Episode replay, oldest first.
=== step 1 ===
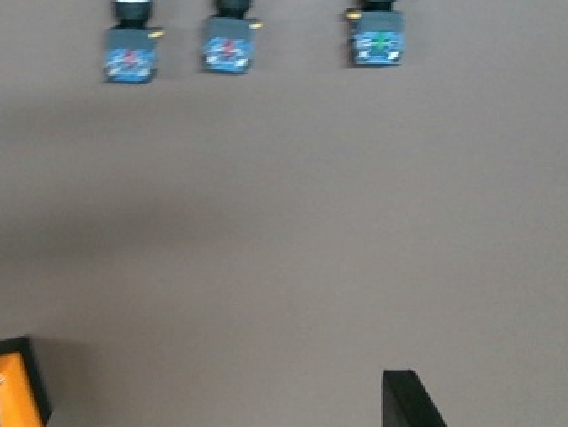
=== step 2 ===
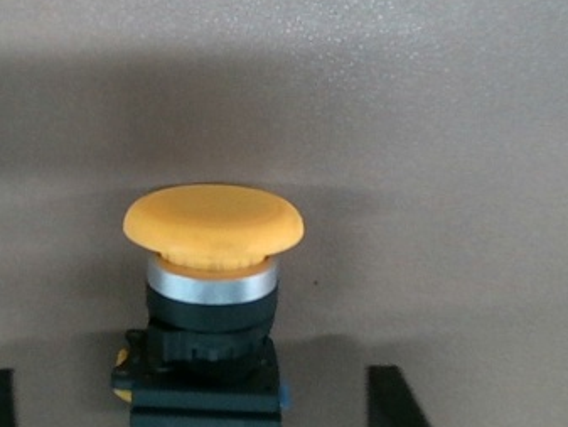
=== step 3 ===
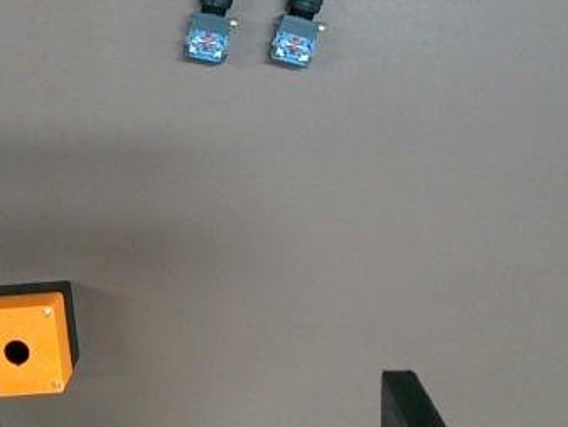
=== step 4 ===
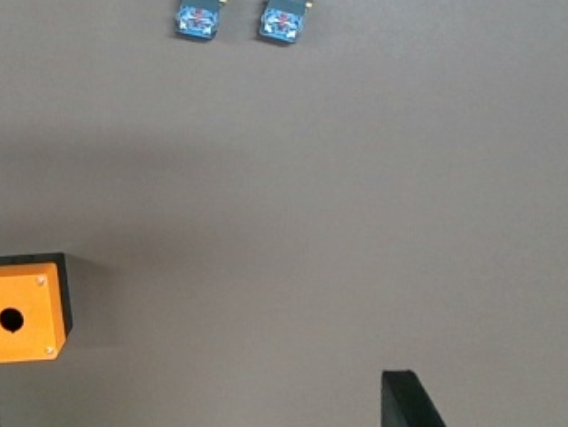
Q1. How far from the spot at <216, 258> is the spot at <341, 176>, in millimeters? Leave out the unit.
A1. 141

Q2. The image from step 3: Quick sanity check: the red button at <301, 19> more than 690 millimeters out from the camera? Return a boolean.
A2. false

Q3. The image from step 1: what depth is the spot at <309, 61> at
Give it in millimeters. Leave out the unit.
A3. 502

